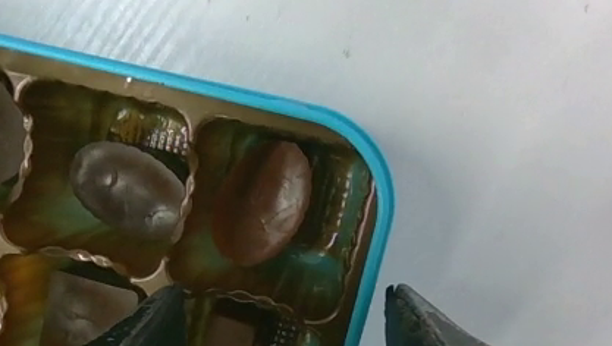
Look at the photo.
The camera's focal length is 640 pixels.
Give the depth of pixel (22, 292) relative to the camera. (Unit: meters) The z-distance from the camera to pixel (22, 292) is 0.161 meters.
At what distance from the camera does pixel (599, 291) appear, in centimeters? Looking through the camera, pixel (599, 291) is about 19.0 centimeters away.
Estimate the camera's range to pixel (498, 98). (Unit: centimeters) From the lens, pixel (498, 98) is about 19.0 centimeters away.
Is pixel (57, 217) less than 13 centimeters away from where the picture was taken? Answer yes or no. No
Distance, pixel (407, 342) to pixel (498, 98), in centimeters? Pixel (498, 98) lies at a distance from pixel (407, 342) of about 9.6 centimeters.
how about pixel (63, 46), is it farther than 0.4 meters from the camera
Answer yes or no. No
